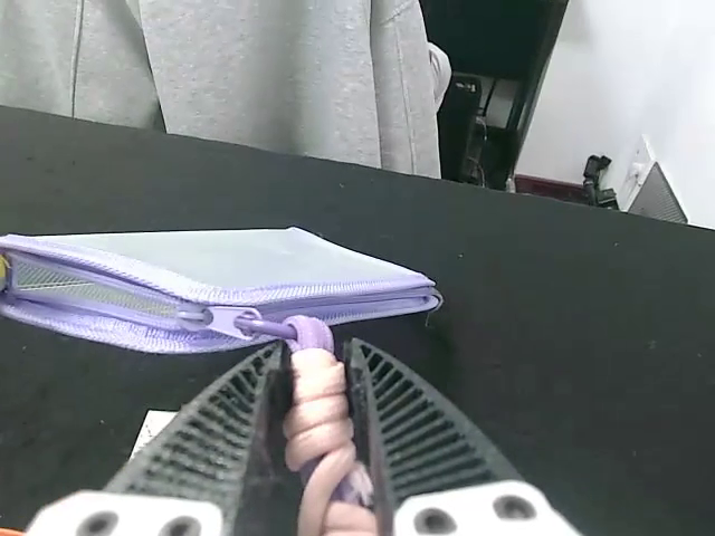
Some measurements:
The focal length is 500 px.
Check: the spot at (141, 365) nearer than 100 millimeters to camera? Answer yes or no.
no
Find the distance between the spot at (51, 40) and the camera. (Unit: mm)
703 millimeters
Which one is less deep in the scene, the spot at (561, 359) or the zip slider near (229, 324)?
the zip slider near (229, 324)
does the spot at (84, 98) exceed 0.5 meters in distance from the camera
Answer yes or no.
yes
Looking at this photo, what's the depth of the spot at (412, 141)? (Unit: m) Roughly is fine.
0.69 meters
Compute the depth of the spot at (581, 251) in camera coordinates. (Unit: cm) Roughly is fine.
40 centimeters
